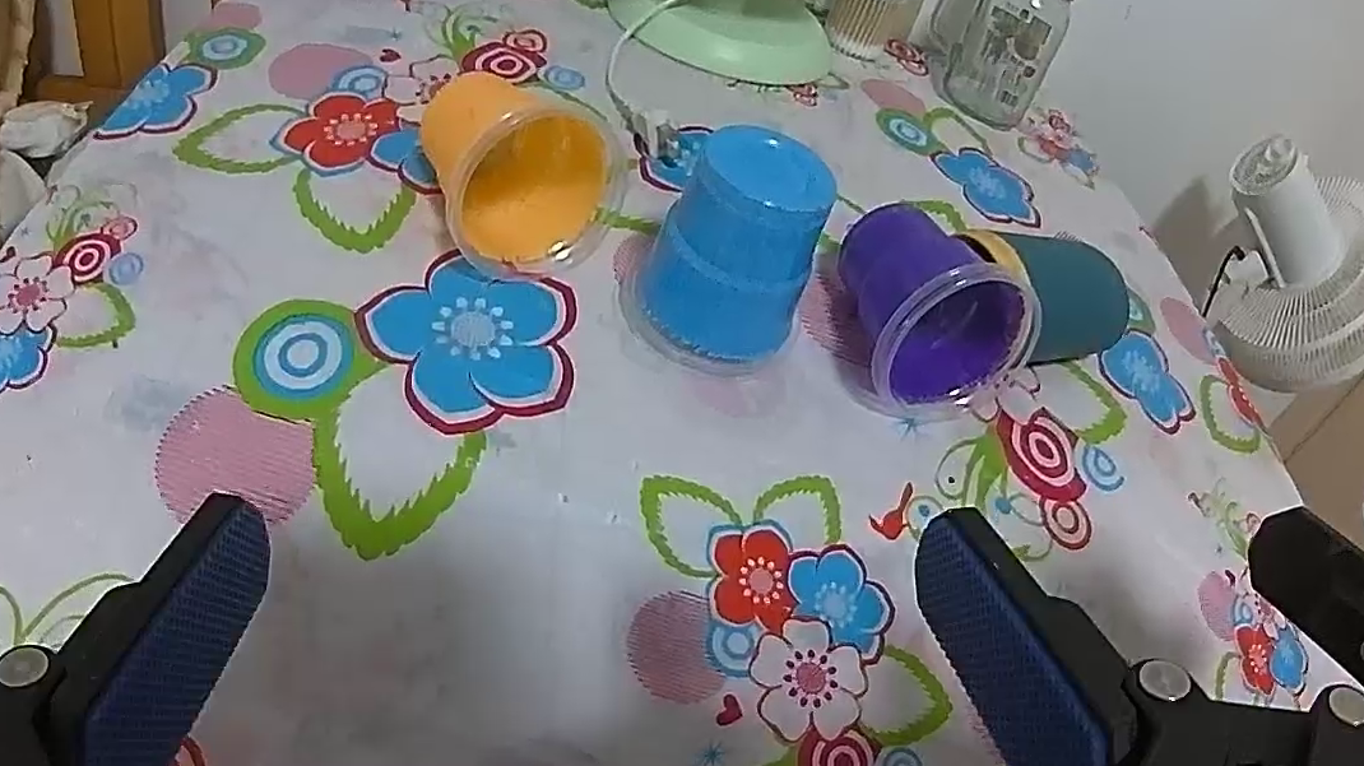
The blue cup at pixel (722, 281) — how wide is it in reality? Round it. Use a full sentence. Edge to edge, the blue cup at pixel (722, 281) spans 0.06 m.
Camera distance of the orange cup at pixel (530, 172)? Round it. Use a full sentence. From the viewpoint of this photo, the orange cup at pixel (530, 172) is 0.37 m away.
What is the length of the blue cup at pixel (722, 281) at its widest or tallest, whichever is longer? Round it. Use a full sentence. A ruler laid along the blue cup at pixel (722, 281) would read about 0.09 m.
